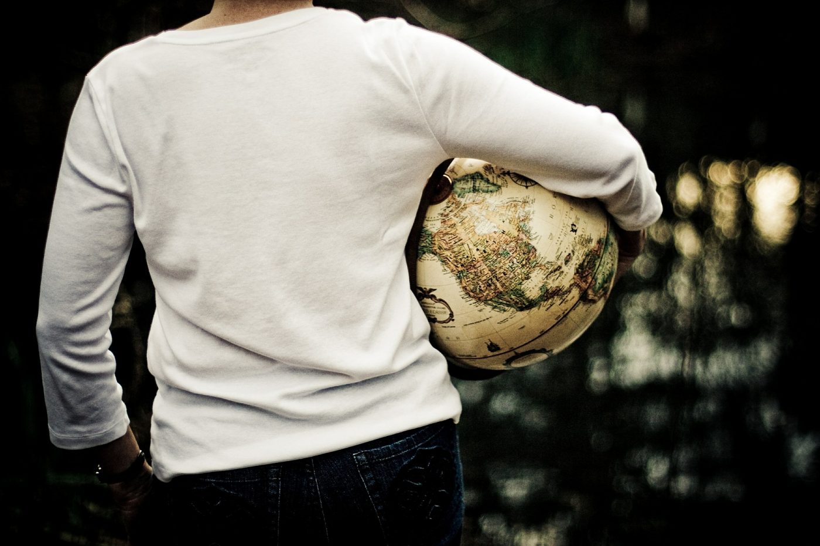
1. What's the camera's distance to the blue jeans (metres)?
~1.19 m
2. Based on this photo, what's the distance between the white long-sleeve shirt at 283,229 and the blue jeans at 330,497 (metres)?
~0.31 m
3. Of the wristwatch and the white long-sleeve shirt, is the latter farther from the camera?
no
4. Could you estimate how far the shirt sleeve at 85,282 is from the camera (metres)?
~1.25 m
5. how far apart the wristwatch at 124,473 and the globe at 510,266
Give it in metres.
~0.59 m
